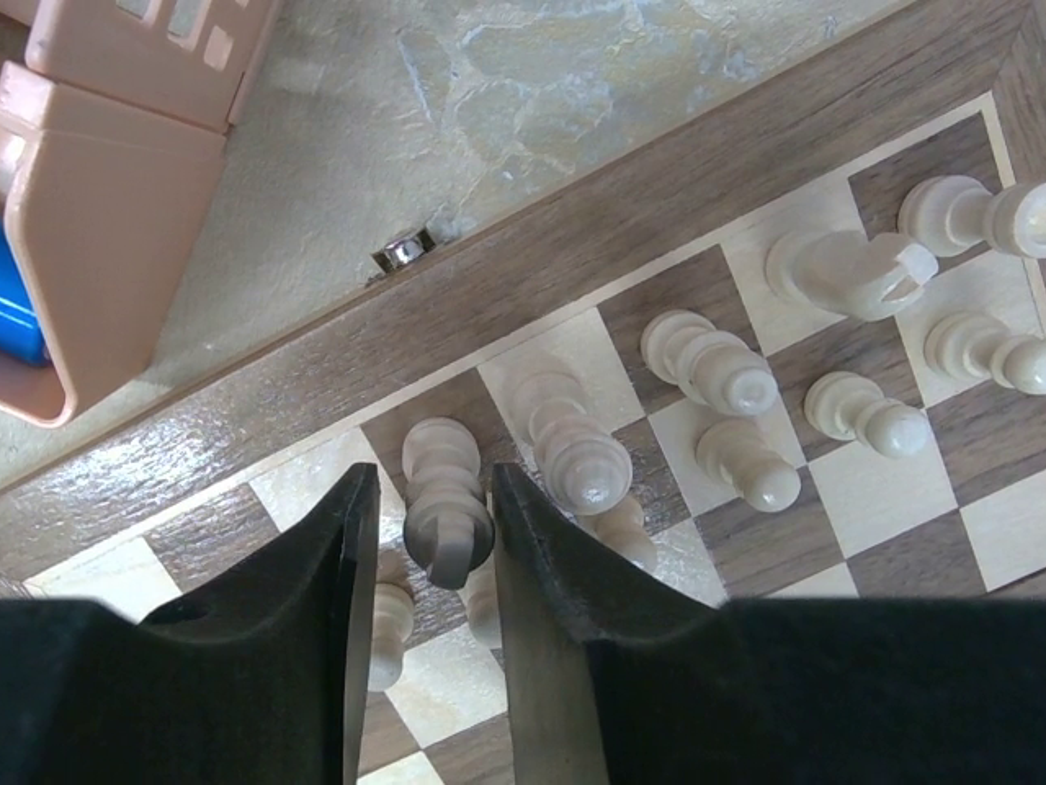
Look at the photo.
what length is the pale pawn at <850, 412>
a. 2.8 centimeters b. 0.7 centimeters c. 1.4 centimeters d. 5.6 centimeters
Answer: a
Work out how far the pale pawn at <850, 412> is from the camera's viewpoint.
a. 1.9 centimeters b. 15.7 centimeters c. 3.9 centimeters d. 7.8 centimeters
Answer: b
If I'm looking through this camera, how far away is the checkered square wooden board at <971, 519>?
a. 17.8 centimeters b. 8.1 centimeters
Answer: a
